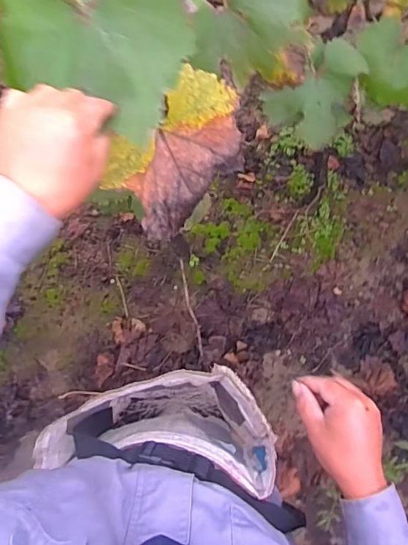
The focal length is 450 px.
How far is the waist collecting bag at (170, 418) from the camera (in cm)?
59.7
